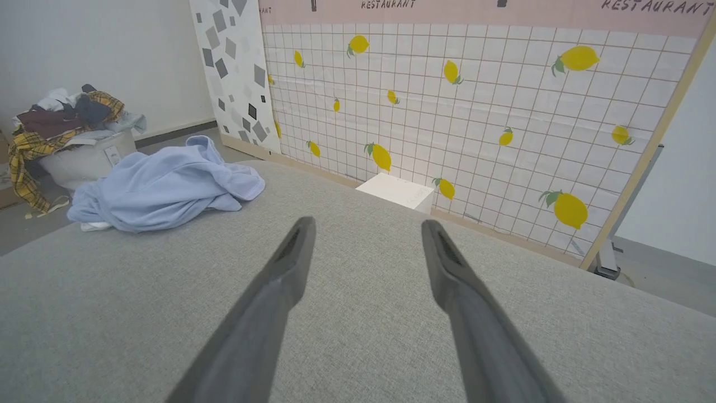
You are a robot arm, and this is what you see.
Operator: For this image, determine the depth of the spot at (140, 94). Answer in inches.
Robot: 63.4
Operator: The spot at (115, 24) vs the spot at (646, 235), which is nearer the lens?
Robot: spot at (646, 235)
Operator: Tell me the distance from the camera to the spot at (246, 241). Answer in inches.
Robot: 13.5
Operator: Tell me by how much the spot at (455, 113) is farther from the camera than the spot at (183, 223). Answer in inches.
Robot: 16.8
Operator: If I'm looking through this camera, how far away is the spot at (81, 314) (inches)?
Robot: 10.1
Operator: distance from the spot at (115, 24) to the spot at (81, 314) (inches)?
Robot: 74.3
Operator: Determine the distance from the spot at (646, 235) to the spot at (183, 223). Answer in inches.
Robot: 46.4
